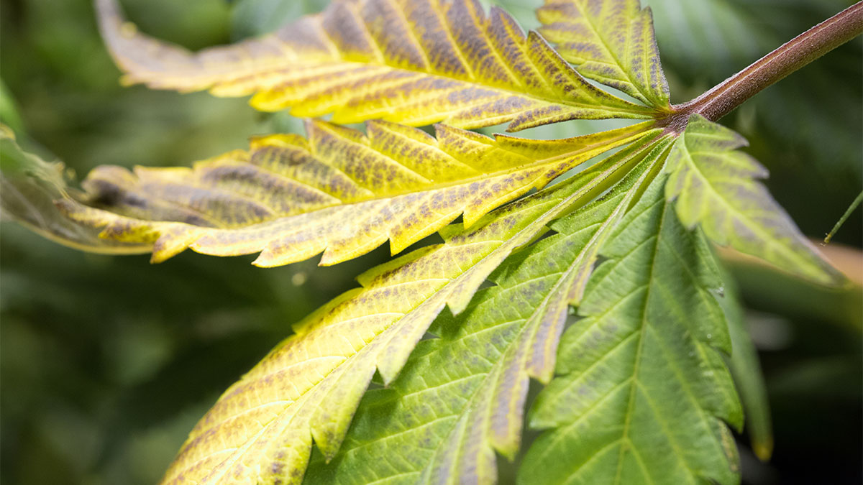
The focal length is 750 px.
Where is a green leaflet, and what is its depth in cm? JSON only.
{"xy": [477, 366], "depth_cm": 10.8}
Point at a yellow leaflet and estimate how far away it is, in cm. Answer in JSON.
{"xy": [326, 190], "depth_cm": 12.7}
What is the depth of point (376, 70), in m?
0.139
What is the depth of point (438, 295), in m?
0.112
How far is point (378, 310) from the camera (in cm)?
11.5
